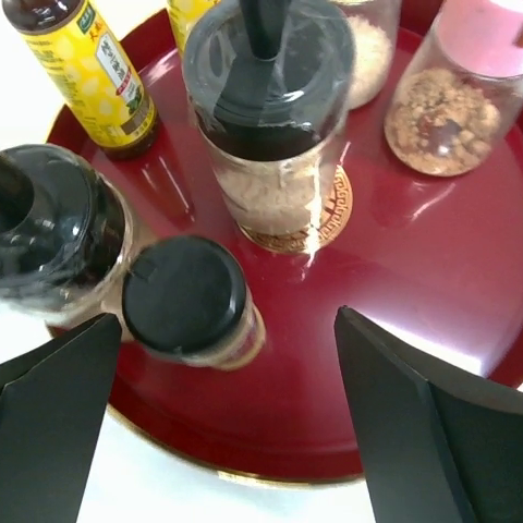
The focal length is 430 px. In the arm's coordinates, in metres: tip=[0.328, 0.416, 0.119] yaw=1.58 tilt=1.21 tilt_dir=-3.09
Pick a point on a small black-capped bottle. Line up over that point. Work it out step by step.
Small black-capped bottle: pixel (185, 300)
Going straight down, the gripper lands at: (226, 320)
Offset right in the picture ≈ -0.010 m
Offset up in the picture ≈ 0.003 m
Picture right, in the arm's axes = (cos(yaw), sin(yaw)) = (cos(1.58), sin(1.58)) = (-0.009, 1.000)
Picture up, in the arm's axes = (-sin(yaw), cos(yaw)) = (-1.000, -0.009)
Move = offset right · picture right + offset up · picture up = -0.010 · (-0.009, 1.000) + 0.003 · (-1.000, -0.009) = (-0.003, -0.010) m
Target = tip + move = (0.328, 0.416) + (-0.003, -0.010) = (0.325, 0.406) m
Distance to move = √((-0.003)² + (-0.010)²) = 0.010 m
Lined up to begin with (within 0.02 m)? 0.010 < 0.02, so yes
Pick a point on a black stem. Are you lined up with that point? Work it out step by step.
Black stem: pixel (265, 27)
Going straight down, the gripper lands at: (226, 320)
Offset right in the picture ≈ 0.020 m
Offset up in the picture ≈ 0.083 m
Picture right, in the arm's axes = (cos(yaw), sin(yaw)) = (cos(1.58), sin(1.58)) = (-0.009, 1.000)
Picture up, in the arm's axes = (-sin(yaw), cos(yaw)) = (-1.000, -0.009)
Move = offset right · picture right + offset up · picture up = 0.020 · (-0.009, 1.000) + 0.083 · (-1.000, -0.009) = (-0.083, 0.019) m
Target = tip + move = (0.328, 0.416) + (-0.083, 0.019) = (0.245, 0.435) m
Distance to move = √((-0.083)² + 0.019²) = 0.085 m
Lined up (within 0.02 m)? 0.085 ≥ 0.02, so no
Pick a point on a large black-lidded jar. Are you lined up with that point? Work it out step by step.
Large black-lidded jar: pixel (33, 223)
Going straight down, the gripper lands at: (226, 320)
Offset right in the picture ≈ -0.058 m
Offset up in the picture ≈ 0.027 m
Picture right, in the arm's axes = (cos(yaw), sin(yaw)) = (cos(1.58), sin(1.58)) = (-0.009, 1.000)
Picture up, in the arm's axes = (-sin(yaw), cos(yaw)) = (-1.000, -0.009)
Move = offset right · picture right + offset up · picture up = -0.058 · (-0.009, 1.000) + 0.027 · (-1.000, -0.009) = (-0.026, -0.058) m
Target = tip + move = (0.328, 0.416) + (-0.026, -0.058) = (0.302, 0.358) m
Distance to move = √((-0.026)² + (-0.058)²) = 0.064 m
Lined up (within 0.02 m)? 0.064 ≥ 0.02, so no
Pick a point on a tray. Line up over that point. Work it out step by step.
Tray: pixel (413, 251)
Going straight down, the gripper lands at: (226, 320)
Offset right in the picture ≈ 0.090 m
Offset up in the picture ≈ 0.052 m
Picture right, in the arm's axes = (cos(yaw), sin(yaw)) = (cos(1.58), sin(1.58)) = (-0.009, 1.000)
Picture up, in the arm's axes = (-sin(yaw), cos(yaw)) = (-1.000, -0.009)
Move = offset right · picture right + offset up · picture up = 0.090 · (-0.009, 1.000) + 0.052 · (-1.000, -0.009) = (-0.053, 0.090) m
Target = tip + move = (0.328, 0.416) + (-0.053, 0.090) = (0.275, 0.506) m
Distance to move = √((-0.053)² + 0.090²) = 0.104 m
Lined up to begin with (within 0.02 m)? 0.104 ≥ 0.02, so no
